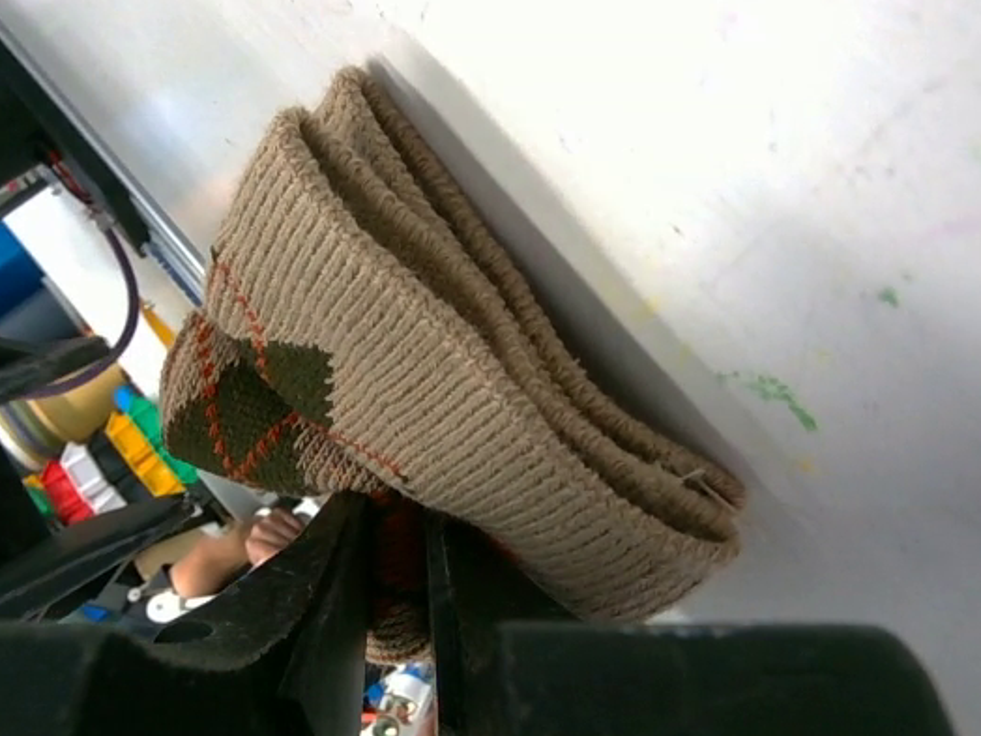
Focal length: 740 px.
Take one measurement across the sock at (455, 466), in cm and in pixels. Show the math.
True size ~ 7.3 cm
Edge pixels: (226, 214), (590, 615)
Size in pixels = sqrt((590 - 226)**2 + (615 - 214)**2) = 542 px
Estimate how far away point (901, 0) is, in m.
0.038
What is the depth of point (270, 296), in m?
0.101
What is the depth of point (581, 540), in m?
0.091
